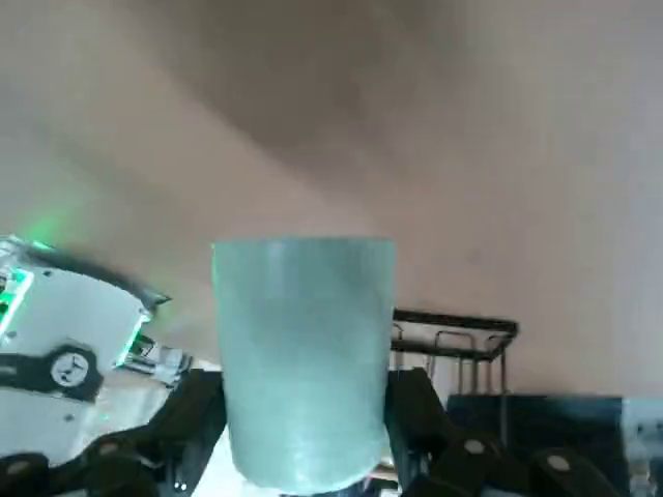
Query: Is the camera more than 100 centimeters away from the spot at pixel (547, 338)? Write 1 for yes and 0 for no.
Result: 0
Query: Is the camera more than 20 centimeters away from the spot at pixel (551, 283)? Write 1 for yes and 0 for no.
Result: 1
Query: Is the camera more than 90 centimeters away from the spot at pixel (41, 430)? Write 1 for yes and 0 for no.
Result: 0
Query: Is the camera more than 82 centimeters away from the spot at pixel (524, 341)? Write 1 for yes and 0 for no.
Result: 0
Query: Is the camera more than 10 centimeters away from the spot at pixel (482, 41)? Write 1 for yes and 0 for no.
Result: 1
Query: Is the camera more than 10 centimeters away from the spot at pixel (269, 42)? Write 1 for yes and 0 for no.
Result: 1
